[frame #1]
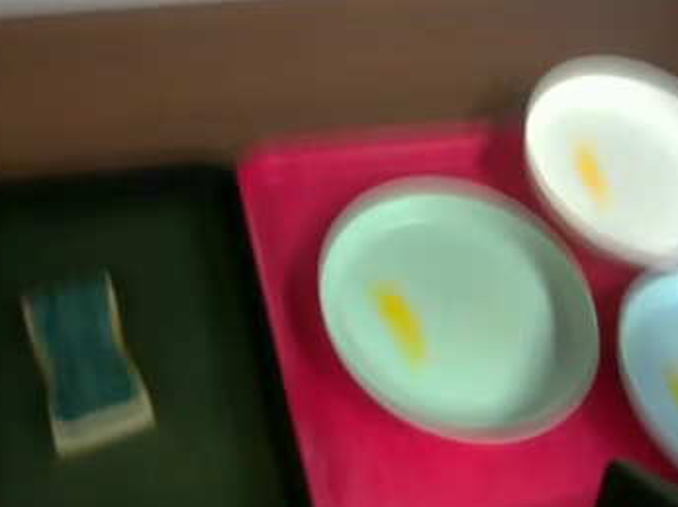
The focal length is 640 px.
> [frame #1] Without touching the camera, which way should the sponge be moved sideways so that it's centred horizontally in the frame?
Right.
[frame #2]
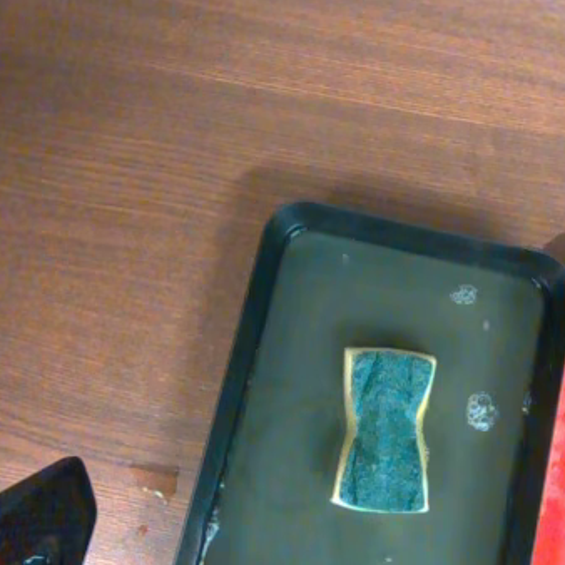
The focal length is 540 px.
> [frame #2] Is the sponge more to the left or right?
Right.
